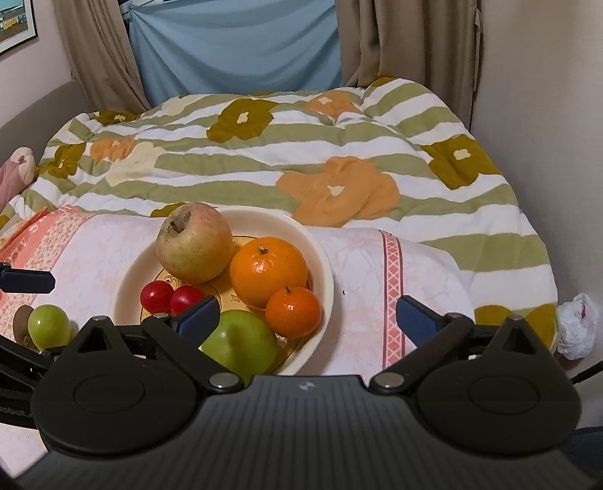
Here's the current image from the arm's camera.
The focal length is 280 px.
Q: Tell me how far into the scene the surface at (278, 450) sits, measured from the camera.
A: 3.8 centimetres
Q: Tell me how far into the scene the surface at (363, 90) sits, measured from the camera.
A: 106.9 centimetres
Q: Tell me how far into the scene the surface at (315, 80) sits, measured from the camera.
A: 128.0 centimetres
